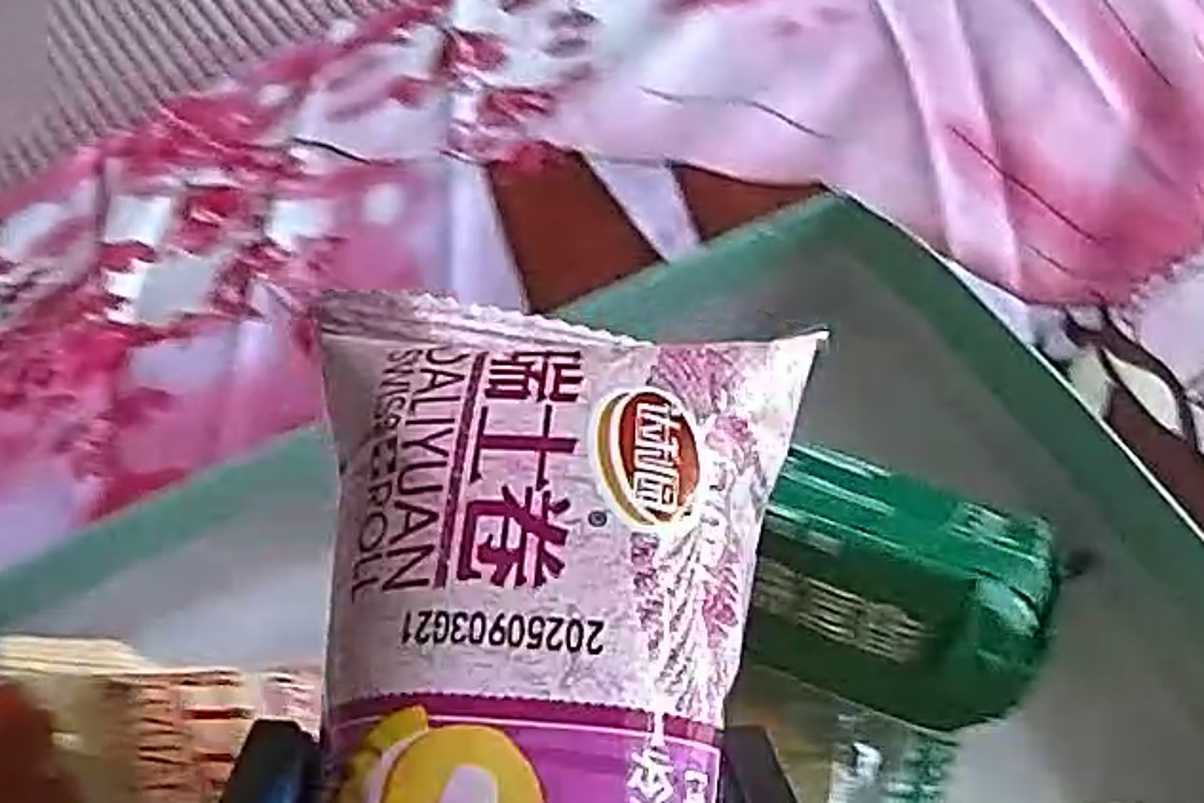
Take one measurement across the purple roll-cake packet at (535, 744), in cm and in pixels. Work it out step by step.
True span ≈ 3.8 cm
Endpoints: (317, 729), (719, 758)
Span in the image = √((719 − 317)² + (758 − 729)²) = 403 px
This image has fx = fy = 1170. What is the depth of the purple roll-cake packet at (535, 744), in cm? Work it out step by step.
Distance = focal length × true span ÷ span in the image = 1170 × 3.8 ÷ 403 = 11.0 cm
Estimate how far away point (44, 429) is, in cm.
28.3
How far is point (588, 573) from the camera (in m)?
0.11
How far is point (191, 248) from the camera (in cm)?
31.6
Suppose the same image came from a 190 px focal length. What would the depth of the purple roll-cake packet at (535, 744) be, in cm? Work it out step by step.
Distance = focal length × true span ÷ span in the image = 190 × 3.8 ÷ 403 = 1.8 cm
